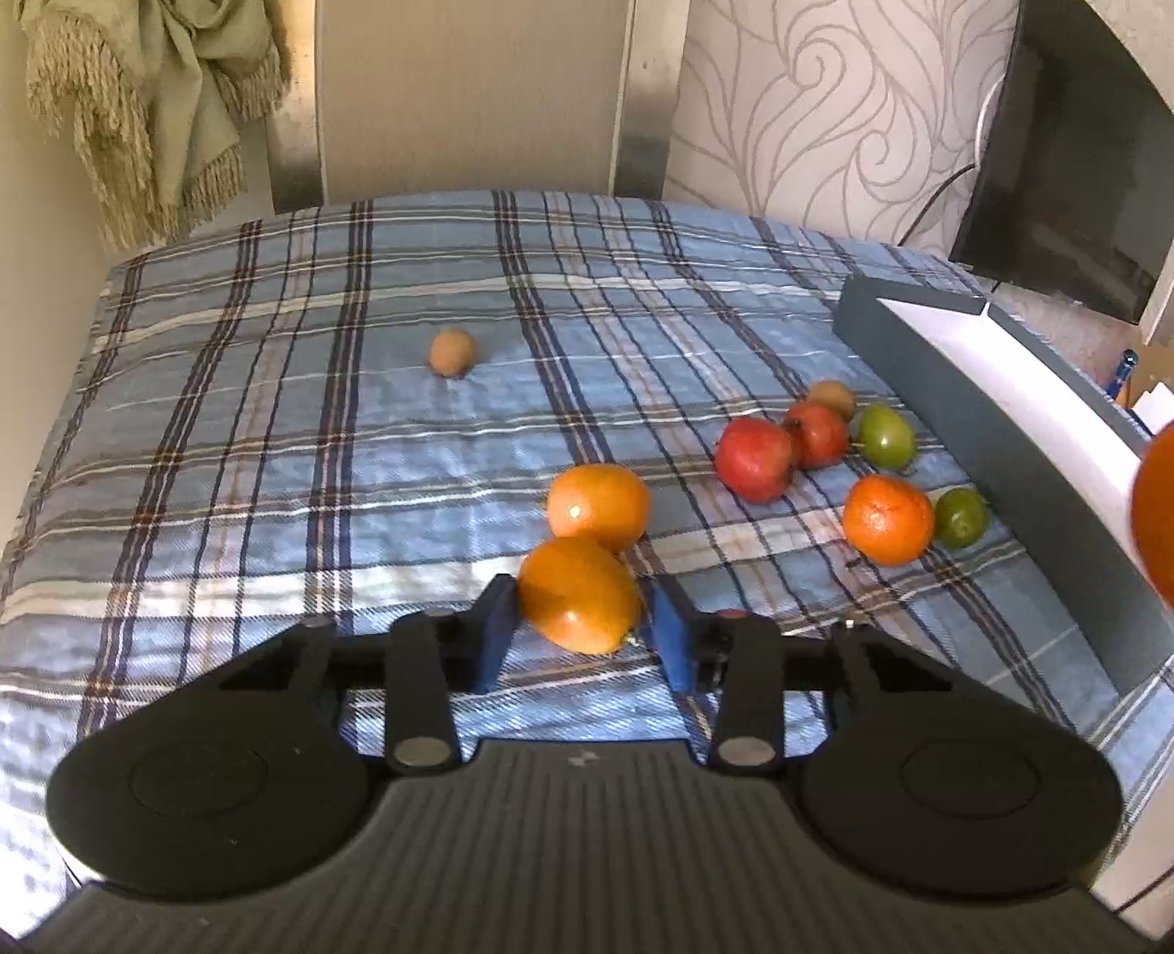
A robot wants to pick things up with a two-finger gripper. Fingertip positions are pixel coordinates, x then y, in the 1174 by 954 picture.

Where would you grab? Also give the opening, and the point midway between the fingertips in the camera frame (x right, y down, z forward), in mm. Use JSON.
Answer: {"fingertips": [[690, 457], [807, 487]], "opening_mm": 51, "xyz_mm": [66, 5, 216]}

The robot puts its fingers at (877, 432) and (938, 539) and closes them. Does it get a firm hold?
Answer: No

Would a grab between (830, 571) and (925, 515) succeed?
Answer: Yes

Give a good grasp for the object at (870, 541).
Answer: [[844, 474], [909, 607]]

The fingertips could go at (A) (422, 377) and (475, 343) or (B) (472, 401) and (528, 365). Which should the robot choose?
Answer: A

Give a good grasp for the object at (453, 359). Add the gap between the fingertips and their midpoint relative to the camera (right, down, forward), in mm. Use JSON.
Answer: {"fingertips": [[426, 349], [484, 374]], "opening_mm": 38, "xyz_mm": [-64, -48, 258]}

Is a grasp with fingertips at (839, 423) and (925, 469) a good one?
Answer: Yes

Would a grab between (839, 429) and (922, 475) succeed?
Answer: Yes

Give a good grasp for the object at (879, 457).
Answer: [[842, 434], [919, 459]]

